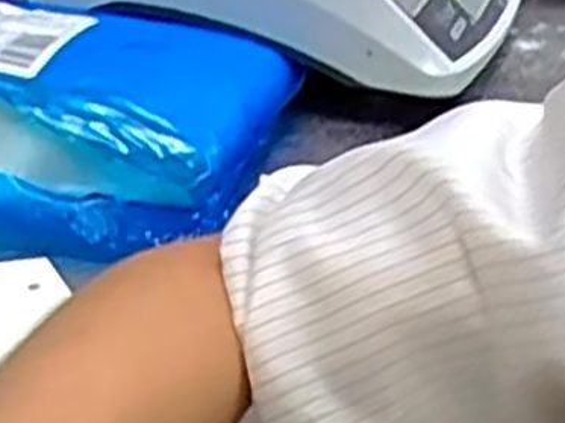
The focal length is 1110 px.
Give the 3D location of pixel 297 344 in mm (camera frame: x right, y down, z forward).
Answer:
(5, 41, 348)

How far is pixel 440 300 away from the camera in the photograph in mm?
329

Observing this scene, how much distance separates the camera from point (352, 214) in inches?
13.87

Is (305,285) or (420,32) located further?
(420,32)

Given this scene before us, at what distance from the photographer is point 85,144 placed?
55.4cm

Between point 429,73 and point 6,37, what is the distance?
244 mm

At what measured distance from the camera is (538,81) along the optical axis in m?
0.746

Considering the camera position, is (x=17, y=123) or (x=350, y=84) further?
(x=350, y=84)

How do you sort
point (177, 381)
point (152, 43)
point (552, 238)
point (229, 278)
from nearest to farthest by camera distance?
1. point (552, 238)
2. point (177, 381)
3. point (229, 278)
4. point (152, 43)

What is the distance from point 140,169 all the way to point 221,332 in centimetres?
22.2

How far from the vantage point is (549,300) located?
290 mm

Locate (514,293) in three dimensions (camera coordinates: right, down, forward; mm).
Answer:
(62, 22, 297)

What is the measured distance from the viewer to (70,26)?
64.0cm

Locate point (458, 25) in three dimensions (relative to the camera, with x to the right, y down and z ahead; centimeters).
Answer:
(11.1, -11.7, 69.2)

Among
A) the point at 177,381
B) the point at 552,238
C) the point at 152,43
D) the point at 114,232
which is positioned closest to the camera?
the point at 552,238

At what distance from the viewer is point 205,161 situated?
567 mm

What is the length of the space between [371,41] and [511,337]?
37.7 centimetres

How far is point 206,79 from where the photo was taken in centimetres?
61.7

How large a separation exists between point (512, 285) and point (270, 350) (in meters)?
0.087

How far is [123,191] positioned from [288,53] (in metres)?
0.157

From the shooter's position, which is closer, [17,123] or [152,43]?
[17,123]

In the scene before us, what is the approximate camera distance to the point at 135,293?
1.128 ft
